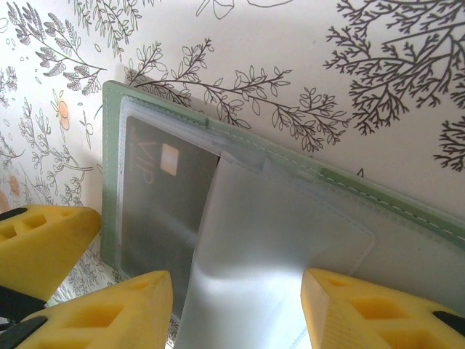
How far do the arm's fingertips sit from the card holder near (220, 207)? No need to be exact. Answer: 1 in
